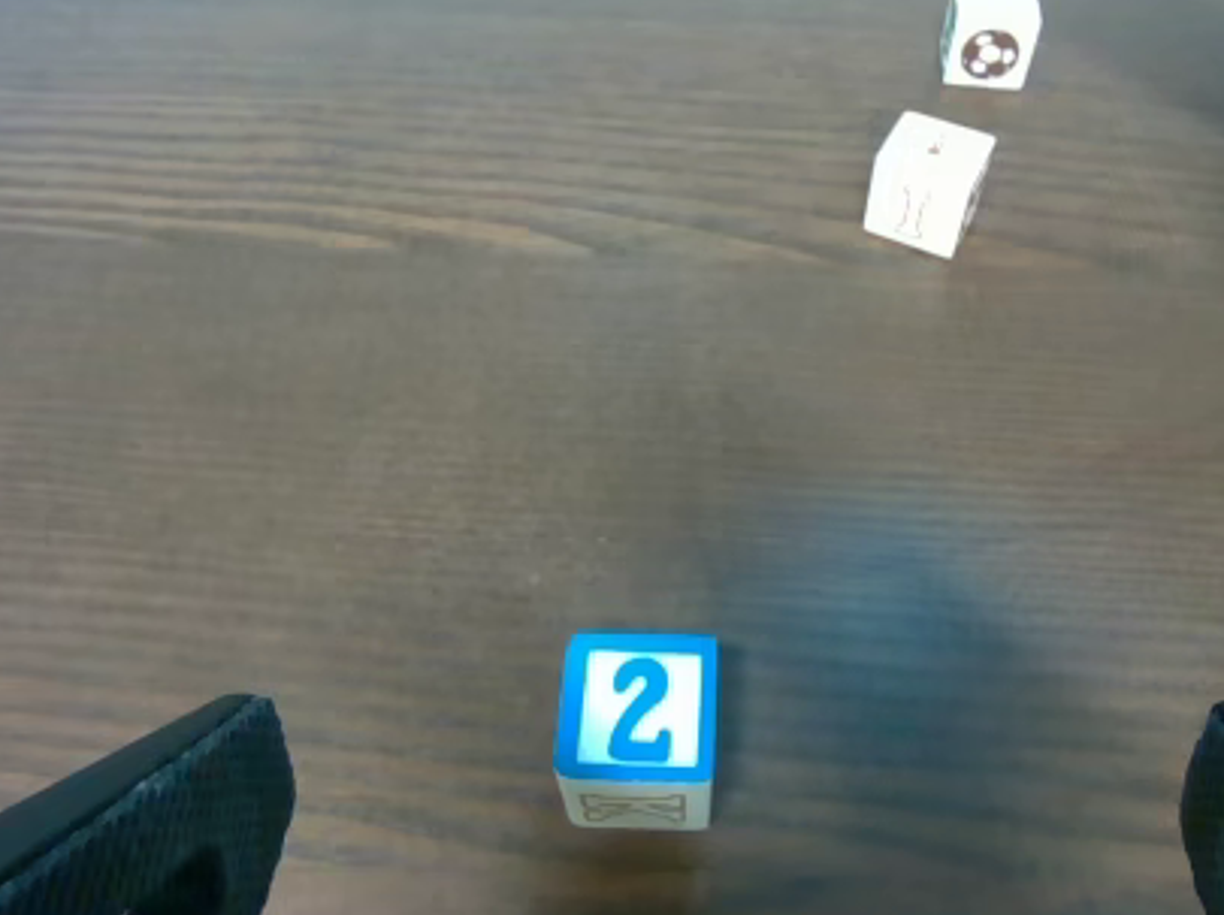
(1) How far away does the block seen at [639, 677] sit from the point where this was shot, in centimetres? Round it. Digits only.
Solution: 19
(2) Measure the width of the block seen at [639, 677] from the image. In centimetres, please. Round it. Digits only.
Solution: 3
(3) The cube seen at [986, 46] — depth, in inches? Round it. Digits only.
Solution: 14
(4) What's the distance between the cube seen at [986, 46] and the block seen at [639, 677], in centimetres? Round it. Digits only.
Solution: 28
